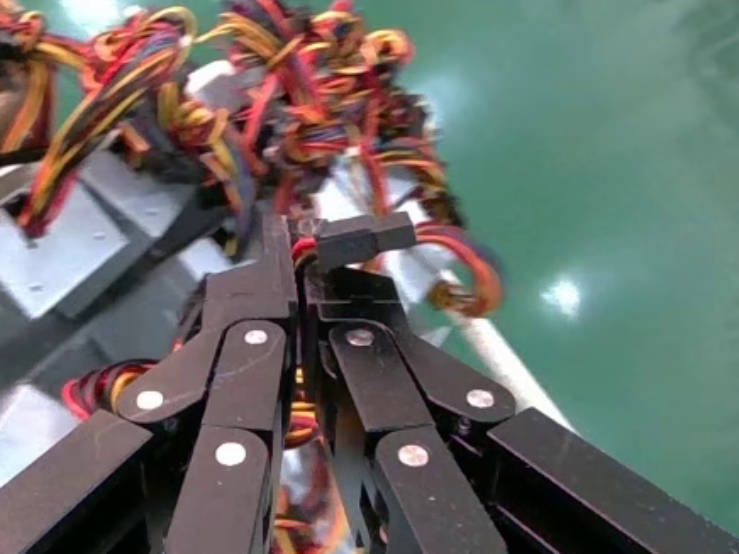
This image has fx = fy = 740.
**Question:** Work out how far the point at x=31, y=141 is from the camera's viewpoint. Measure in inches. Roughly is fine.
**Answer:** 17

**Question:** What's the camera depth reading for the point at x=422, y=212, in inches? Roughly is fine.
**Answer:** 24

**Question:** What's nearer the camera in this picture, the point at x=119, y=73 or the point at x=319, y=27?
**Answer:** point at x=119, y=73

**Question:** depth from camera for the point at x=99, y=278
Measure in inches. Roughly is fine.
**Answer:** 18

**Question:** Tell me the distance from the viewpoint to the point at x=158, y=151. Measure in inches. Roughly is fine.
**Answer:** 17

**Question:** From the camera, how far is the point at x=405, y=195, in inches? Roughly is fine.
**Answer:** 24

